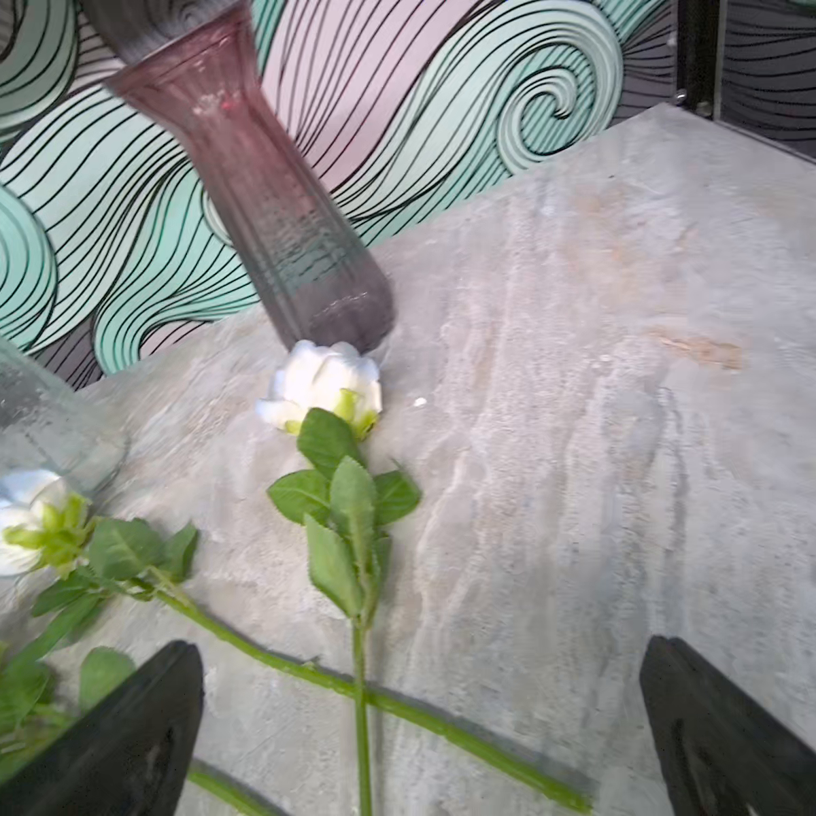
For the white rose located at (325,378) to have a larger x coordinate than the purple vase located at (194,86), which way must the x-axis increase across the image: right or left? right
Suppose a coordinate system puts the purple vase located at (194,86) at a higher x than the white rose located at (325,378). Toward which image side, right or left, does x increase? left
